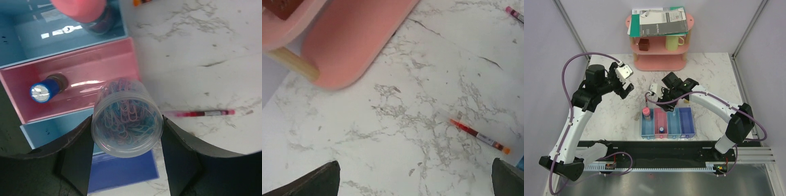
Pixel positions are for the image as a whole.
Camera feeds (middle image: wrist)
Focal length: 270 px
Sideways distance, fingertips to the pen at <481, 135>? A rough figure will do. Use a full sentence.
For the fingers to line up with the pen at <481, 135>, the hand should shift 11 centimeters right.

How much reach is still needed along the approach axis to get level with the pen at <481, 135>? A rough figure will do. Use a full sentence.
Along the tool axis, the pen at <481, 135> sits beyond the tool tip by 20 centimeters.

